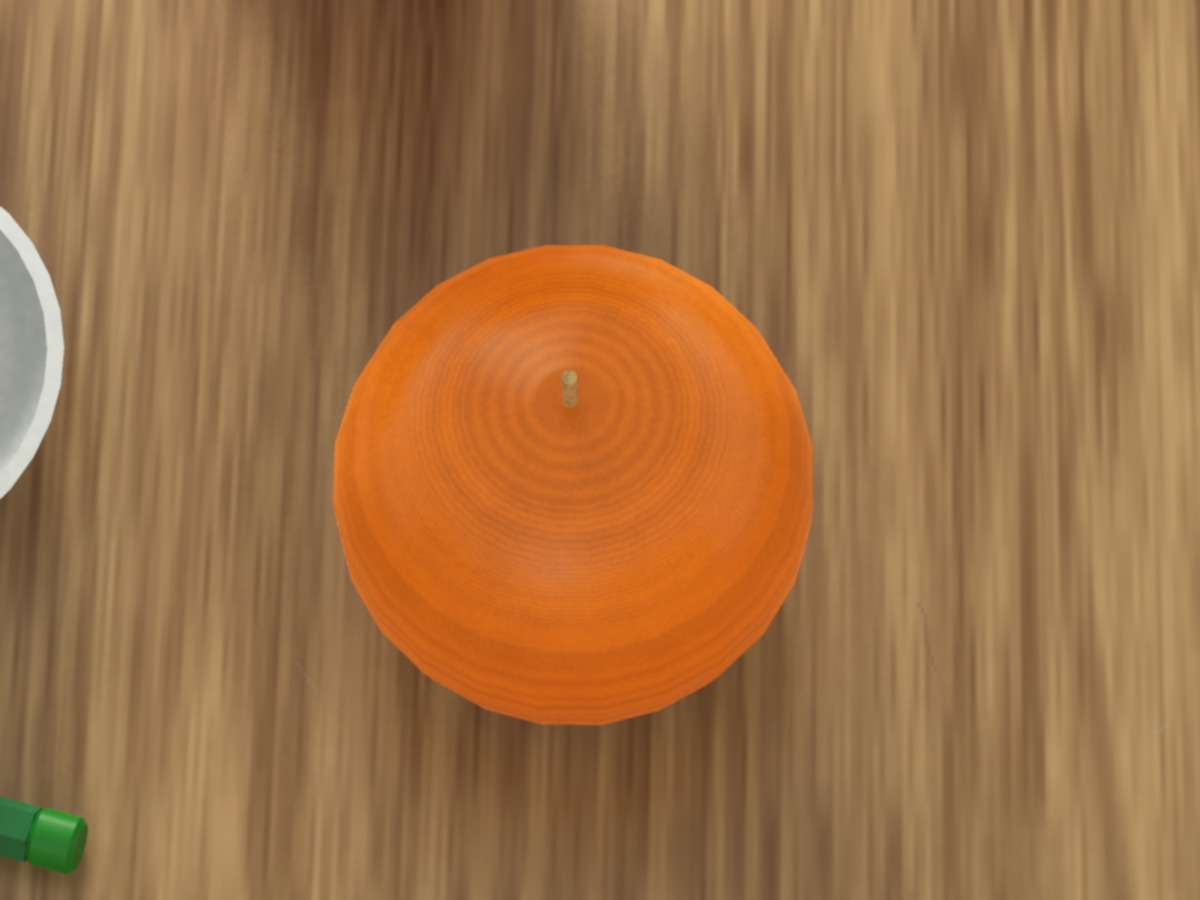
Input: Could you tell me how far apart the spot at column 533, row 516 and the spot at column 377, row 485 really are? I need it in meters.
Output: Approximately 0.03 m.
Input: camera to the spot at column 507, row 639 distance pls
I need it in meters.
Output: The spot at column 507, row 639 sits about 0.78 m away.
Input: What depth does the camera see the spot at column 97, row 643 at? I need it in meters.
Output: Depth: 0.84 m.
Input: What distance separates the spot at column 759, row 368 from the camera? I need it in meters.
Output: Its depth is about 0.79 m.
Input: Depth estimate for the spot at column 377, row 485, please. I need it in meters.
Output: The spot at column 377, row 485 sits about 0.78 m away.
